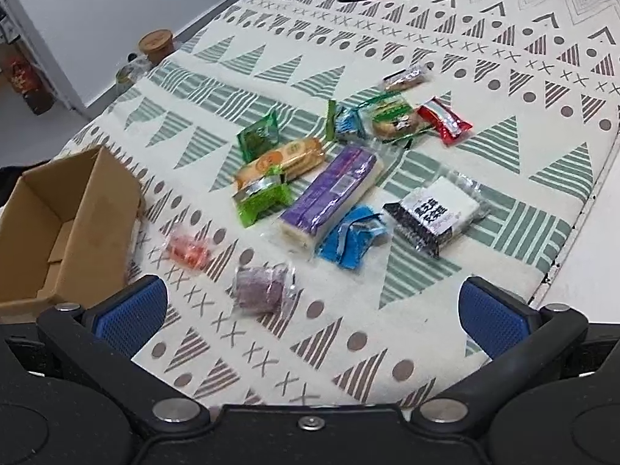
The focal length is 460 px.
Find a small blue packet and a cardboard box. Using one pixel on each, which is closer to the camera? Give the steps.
Small blue packet: pixel (344, 247), depth ≈ 38.5 cm
Cardboard box: pixel (90, 198), depth ≈ 42.6 cm
Compare the depths: 38.5 < 42.6
Closer: small blue packet
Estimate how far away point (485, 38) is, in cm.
55.8
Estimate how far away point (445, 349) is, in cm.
31.3
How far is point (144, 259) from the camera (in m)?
0.474
